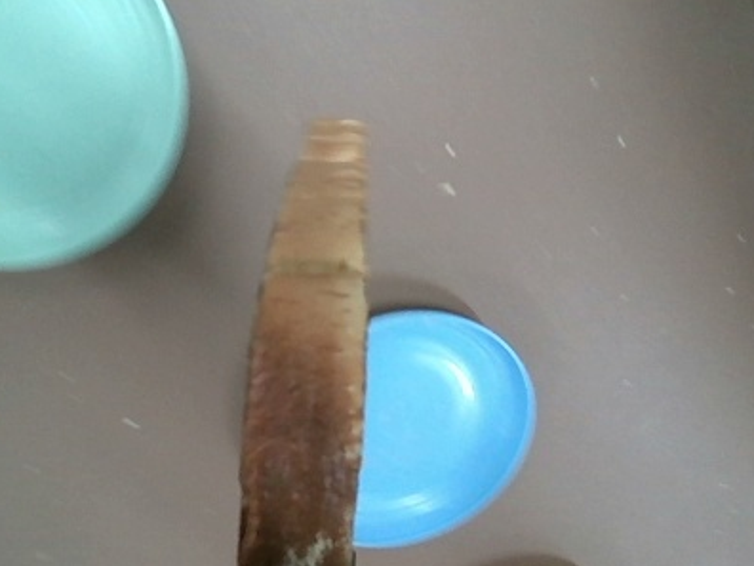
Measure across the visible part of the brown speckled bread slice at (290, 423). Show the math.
Actual span ≈ 1.8 cm
Endpoints: (242, 420), (362, 429)
Span in the image = sqrt((362 - 242)^2 + (429 - 420)^2) = 120 px
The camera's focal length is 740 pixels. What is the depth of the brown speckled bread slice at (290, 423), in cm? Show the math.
Depth = focal length * actual span / span in the image = 740 * 1.8 / 120 = 11.1 cm
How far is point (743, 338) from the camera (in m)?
0.59
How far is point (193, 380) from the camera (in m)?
0.50
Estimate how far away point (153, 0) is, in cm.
37.6
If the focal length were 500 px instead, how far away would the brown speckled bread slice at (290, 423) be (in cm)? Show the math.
Depth = focal length * actual span / span in the image = 500 * 1.8 / 120 = 7.5 cm
